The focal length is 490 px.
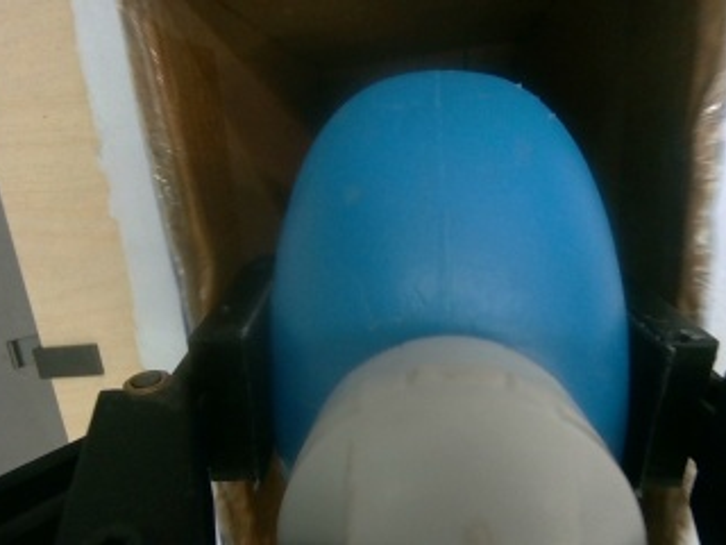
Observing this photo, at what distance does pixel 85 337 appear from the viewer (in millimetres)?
316

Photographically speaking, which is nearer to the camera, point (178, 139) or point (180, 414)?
point (180, 414)

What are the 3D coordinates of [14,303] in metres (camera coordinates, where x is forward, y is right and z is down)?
(1.062, -0.738, 0.065)

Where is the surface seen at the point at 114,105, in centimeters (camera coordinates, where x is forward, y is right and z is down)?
(26.9, -13.4, -9.0)

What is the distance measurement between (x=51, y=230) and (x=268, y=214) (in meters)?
0.228

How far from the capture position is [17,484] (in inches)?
2.64

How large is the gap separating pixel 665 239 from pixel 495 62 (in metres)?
0.181

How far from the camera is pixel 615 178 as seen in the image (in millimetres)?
112

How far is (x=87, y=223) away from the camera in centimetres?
29.8

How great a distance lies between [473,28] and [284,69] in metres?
0.085

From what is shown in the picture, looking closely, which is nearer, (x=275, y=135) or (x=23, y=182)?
(x=275, y=135)

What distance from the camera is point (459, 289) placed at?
0.070 metres

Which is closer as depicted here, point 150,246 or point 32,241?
point 150,246

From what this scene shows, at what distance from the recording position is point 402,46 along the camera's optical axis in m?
0.207

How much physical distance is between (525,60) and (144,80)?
0.183 metres

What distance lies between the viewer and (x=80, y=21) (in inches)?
10.36

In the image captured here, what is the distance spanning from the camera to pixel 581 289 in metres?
0.073
